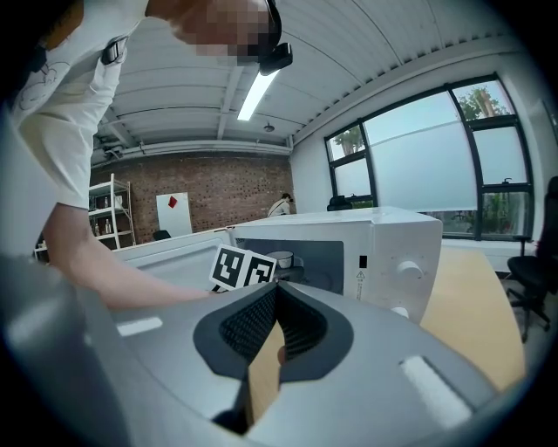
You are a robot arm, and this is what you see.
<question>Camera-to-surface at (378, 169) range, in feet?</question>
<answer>Around 5.8ft</answer>
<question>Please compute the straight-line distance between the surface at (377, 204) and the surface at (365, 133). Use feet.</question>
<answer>Around 4.1ft</answer>
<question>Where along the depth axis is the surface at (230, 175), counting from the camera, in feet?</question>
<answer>Around 8.9ft</answer>
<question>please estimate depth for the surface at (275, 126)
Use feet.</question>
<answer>Around 7.7ft</answer>
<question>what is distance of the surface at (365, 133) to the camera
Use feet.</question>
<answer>Around 5.8ft</answer>
